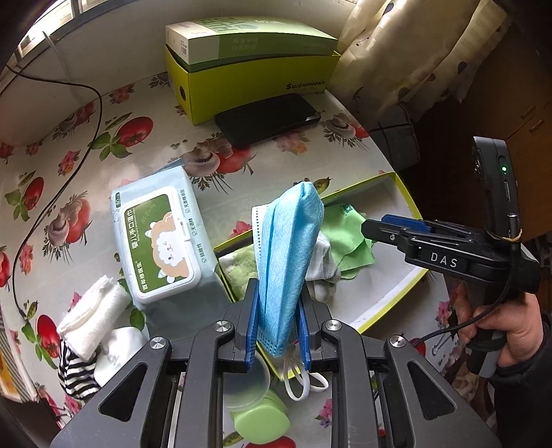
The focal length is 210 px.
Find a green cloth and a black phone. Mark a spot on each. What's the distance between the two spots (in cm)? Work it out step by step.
Green cloth: pixel (348, 238), depth ≈ 24.7 cm
Black phone: pixel (266, 117), depth ≈ 29.3 cm
Offset in the image plane ≈ 21.0 cm
Depth offset = 29.3 − 24.7 = 4.6 cm
Distance = √(offset in the image plane² + depth offset²) = √(21.0² + 4.6²) = 21.5 cm
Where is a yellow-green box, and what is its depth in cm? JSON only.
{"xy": [248, 79], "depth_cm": 24.8}
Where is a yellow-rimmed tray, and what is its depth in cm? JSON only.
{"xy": [404, 195], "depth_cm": 27.8}
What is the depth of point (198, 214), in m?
0.18
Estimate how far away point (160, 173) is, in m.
0.19
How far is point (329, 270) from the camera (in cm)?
19.2
